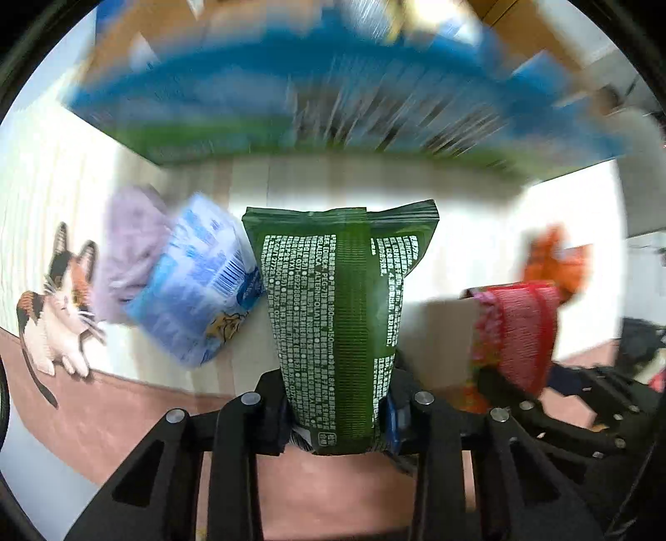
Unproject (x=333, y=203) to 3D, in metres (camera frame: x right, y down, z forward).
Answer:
(-0.001, -0.059, 0.189)

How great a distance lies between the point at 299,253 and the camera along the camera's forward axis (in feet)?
0.239

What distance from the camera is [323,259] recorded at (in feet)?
0.236

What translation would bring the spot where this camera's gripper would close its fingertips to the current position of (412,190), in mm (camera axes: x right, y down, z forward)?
(64, -109, 66)

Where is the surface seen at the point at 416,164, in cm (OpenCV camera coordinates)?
(7.0, -9.9, 19.5)

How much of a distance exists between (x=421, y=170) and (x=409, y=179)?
0.016 metres

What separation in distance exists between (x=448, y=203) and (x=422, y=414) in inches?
7.31

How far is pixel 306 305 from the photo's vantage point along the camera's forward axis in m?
0.072

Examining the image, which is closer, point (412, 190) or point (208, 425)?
point (208, 425)

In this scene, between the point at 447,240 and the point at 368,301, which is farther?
the point at 447,240

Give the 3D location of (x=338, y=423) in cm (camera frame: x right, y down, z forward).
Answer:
(0.1, 4.6, 7.5)

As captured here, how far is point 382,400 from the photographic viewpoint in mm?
77

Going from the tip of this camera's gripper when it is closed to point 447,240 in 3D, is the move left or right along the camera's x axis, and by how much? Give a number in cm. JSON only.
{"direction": "right", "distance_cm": 9.6}

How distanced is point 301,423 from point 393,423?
0.099ft

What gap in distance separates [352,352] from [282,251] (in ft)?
0.117

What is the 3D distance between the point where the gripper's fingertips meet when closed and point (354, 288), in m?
0.068

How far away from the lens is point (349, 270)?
0.234 feet

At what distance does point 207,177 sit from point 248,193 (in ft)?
0.134

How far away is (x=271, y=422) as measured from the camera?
70mm

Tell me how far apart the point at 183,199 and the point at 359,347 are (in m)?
0.192

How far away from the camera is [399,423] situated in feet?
0.225

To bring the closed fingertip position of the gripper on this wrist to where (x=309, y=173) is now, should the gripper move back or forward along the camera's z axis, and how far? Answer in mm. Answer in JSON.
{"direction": "forward", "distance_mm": 57}

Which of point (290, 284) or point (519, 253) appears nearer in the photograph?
point (290, 284)

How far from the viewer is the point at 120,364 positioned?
0.196m

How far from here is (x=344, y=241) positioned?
73mm
